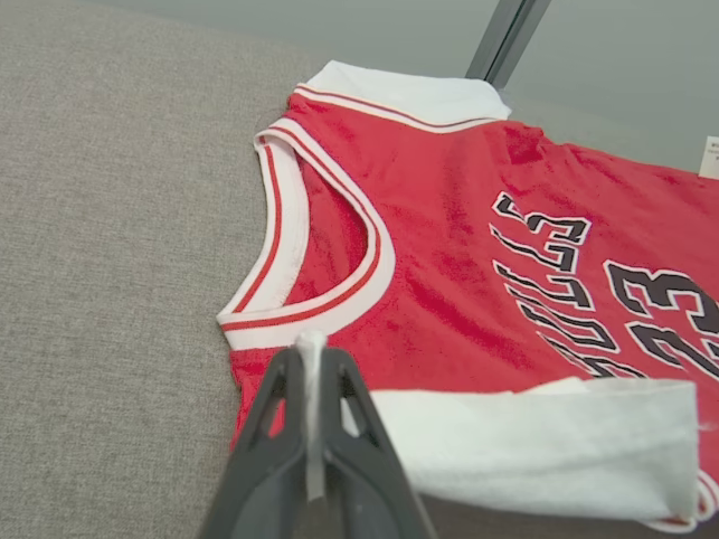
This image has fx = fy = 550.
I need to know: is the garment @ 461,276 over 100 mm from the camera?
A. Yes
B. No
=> A.
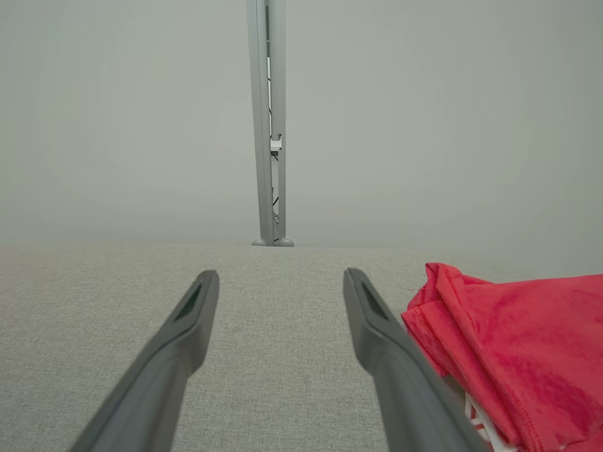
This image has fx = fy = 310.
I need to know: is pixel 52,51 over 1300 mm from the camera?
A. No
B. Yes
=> A.
